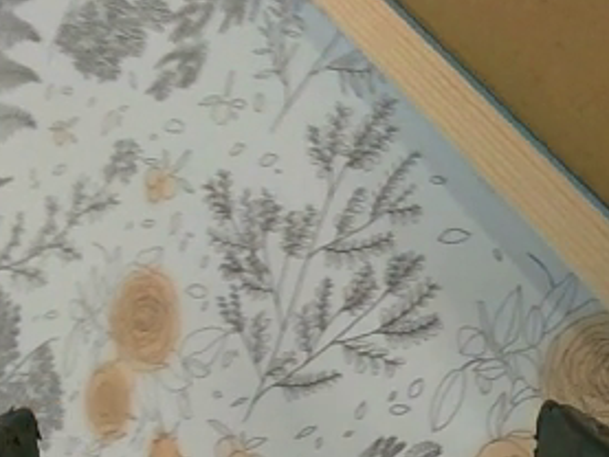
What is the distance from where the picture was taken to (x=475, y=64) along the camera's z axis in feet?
0.794

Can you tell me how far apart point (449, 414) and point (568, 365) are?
0.039 meters

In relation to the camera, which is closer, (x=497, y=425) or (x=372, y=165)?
(x=497, y=425)

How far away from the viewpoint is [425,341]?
25.6cm

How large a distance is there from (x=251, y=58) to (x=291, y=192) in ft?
0.167

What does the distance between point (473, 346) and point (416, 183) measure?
5.2cm

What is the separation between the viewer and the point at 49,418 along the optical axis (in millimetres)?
367

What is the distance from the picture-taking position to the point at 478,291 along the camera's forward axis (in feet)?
0.811

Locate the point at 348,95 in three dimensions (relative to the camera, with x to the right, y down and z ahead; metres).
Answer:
(0.014, -0.042, 0.280)

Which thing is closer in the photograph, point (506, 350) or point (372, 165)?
point (506, 350)

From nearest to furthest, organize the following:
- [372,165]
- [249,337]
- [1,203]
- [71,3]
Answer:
[372,165] < [249,337] < [71,3] < [1,203]

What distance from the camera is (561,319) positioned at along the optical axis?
23.1 centimetres

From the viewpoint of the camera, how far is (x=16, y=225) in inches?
15.32

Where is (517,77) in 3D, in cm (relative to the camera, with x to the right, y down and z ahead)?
(5.7, -3.9, 23.4)

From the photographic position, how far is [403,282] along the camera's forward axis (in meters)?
0.262

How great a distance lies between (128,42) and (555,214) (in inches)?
7.85

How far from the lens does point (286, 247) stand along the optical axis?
0.291 metres

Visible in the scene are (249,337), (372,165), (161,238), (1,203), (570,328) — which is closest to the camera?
(570,328)

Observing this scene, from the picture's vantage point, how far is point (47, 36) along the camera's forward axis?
0.381 metres

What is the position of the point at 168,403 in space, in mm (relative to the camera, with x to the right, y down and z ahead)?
(-52, 66, 322)

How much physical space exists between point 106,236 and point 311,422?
4.87 inches

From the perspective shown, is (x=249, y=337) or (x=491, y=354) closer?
(x=491, y=354)

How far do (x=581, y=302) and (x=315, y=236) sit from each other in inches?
3.58
